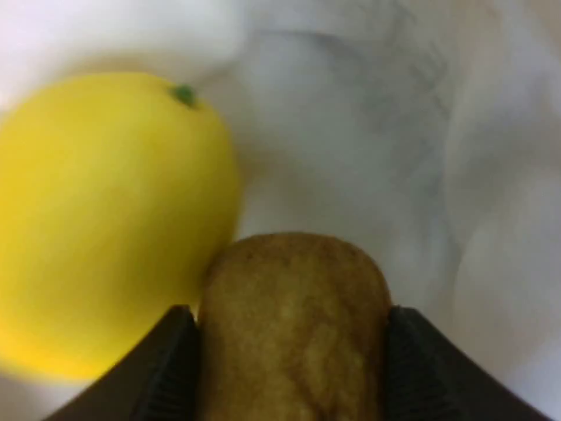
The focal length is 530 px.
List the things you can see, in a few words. Yellow fruit-like object, shiny brown object, white backdrop, black gripper fingers
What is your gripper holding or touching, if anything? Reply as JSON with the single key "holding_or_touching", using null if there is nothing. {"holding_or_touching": "shiny brown rounded object"}
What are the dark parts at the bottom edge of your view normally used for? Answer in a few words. Gripping and picking up objects
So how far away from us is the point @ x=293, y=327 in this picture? 0.102 metres.
